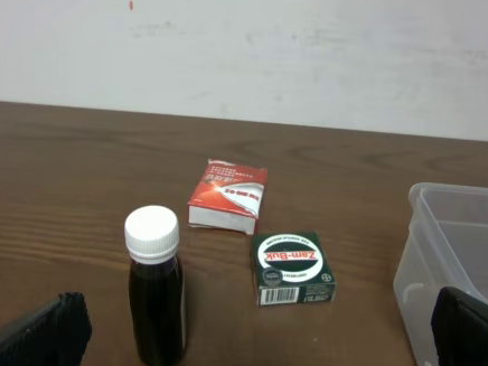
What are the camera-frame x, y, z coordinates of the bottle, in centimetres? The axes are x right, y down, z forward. (-5.5, 6.0, 20.8)
